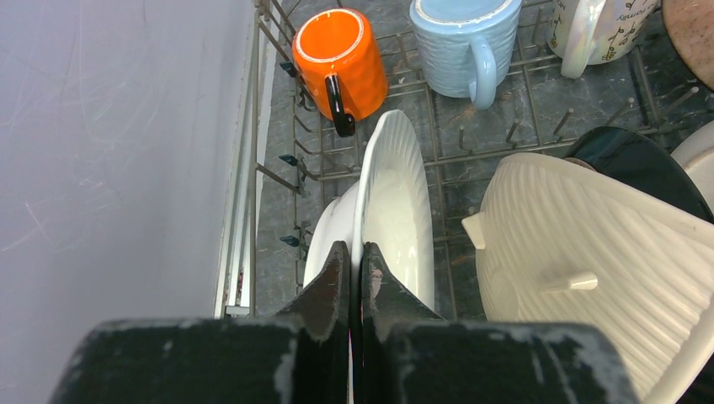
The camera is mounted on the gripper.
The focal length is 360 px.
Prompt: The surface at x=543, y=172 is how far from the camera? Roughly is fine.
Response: 9 inches

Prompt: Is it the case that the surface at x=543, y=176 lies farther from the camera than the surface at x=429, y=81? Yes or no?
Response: no

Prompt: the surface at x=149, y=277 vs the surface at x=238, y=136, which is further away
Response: the surface at x=238, y=136

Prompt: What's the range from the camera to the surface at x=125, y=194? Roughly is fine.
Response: 15 inches

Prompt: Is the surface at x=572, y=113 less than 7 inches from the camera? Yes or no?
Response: no

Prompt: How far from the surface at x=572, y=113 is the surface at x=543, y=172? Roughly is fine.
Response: 9 inches

